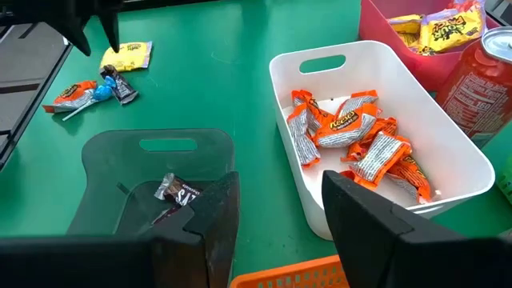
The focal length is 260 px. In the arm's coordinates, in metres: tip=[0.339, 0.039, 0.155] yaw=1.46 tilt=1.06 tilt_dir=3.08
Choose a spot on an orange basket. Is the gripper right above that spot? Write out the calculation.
Orange basket: at (318, 273)
Where the gripper would land: (282, 277)
Error right in the picture ≈ 0.026 m
Error up in the picture ≈ -0.008 m
Picture right, in the arm's axes = (cos(yaw), sin(yaw)) = (cos(1.46), sin(1.46)) = (0.111, 0.994)
Picture up, in the arm's axes = (-sin(yaw), cos(yaw)) = (-0.994, 0.111)
Move = error right * picture right + error up * picture up = 0.026 * (0.111, 0.994) + (-0.008) * (-0.994, 0.111) = (0.011, 0.025) m
Target = tip + move = (0.339, 0.039) + (0.011, 0.025) = (0.350, 0.064) m
Length of the move = sqrt(0.011^2 + 0.025^2) = 0.027 m
Lined up (within 0.02 m)? 0.027 >= 0.02, so no
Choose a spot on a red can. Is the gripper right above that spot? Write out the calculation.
Red can: at (474, 98)
Where the gripper would land: (282, 277)
Error right in the picture ≈ 0.176 m
Error up in the picture ≈ 0.119 m
Picture right, in the arm's axes = (cos(yaw), sin(yaw)) = (cos(1.46), sin(1.46)) = (0.111, 0.994)
Picture up, in the arm's axes = (-sin(yaw), cos(yaw)) = (-0.994, 0.111)
Move = error right * picture right + error up * picture up = 0.176 * (0.111, 0.994) + 0.119 * (-0.994, 0.111) = (-0.099, 0.188) m
Target = tip + move = (0.339, 0.039) + (-0.099, 0.188) = (0.240, 0.227) m
Length of the move = sqrt((-0.099)^2 + 0.188^2) = 0.212 m
Lined up (within 0.02 m)? 0.212 >= 0.02, so no
